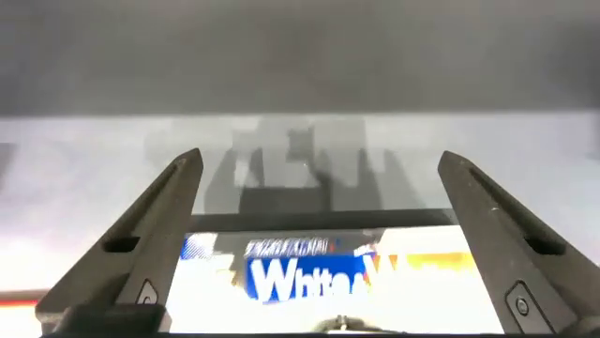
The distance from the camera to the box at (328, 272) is 177 millimeters.
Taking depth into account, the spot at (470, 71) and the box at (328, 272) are 247 millimeters apart.
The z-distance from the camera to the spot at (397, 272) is 180 millimeters.
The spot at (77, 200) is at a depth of 236 millimeters.
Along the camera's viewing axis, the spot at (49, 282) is 216 millimeters out.
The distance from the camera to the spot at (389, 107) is 279 millimeters.
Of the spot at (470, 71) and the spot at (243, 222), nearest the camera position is the spot at (243, 222).
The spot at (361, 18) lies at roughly 312 millimeters from the camera.
